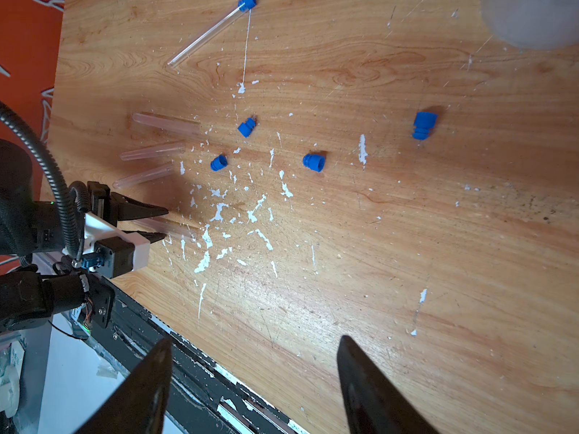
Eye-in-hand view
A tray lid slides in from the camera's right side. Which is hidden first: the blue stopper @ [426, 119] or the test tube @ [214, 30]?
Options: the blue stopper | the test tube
the blue stopper
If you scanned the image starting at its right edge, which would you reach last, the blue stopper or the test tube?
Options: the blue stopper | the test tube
the test tube
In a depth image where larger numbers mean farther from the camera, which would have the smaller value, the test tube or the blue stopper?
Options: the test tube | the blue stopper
the blue stopper
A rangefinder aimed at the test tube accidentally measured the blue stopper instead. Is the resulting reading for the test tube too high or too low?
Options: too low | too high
too low
